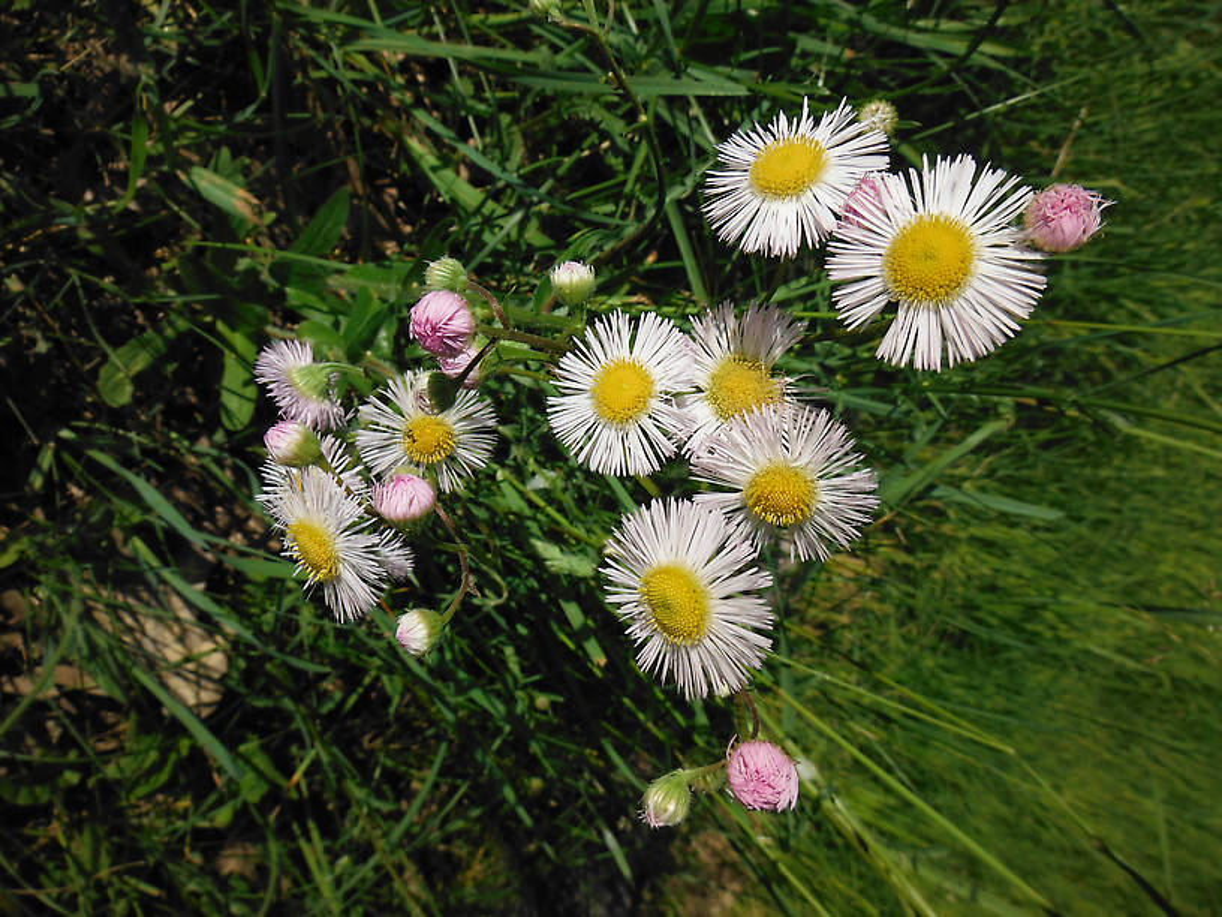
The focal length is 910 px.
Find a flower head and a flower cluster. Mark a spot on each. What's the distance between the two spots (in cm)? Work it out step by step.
Flower head: pixel (938, 262), depth ≈ 9.4 cm
Flower cluster: pixel (674, 406), depth ≈ 10.6 cm
Difference across the image ≈ 3.0 cm
Depth difference = 10.6 - 9.4 = 1.2 cm
Distance = √(difference across the image² + depth difference²) = √(3.0² + 1.2²) = 3.2 cm
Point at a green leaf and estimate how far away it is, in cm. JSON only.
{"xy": [237, 379], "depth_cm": 13.2}
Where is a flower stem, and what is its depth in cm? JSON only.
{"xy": [461, 564], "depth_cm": 10.3}
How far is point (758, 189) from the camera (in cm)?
10.3
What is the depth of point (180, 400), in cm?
14.7
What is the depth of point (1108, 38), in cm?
14.6
